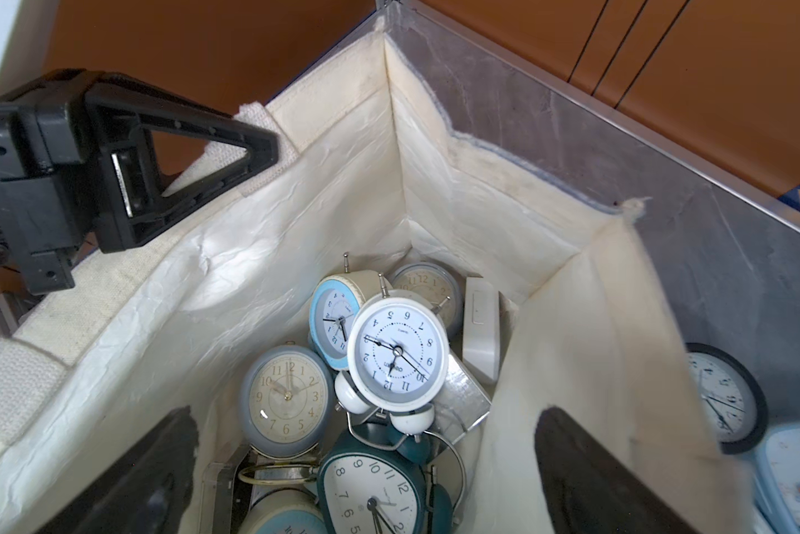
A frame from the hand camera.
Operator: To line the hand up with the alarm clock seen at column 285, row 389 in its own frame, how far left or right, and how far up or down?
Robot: 7.4 centimeters to the left; 19.1 centimeters down
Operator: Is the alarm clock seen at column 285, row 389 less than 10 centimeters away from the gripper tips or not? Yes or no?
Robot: No
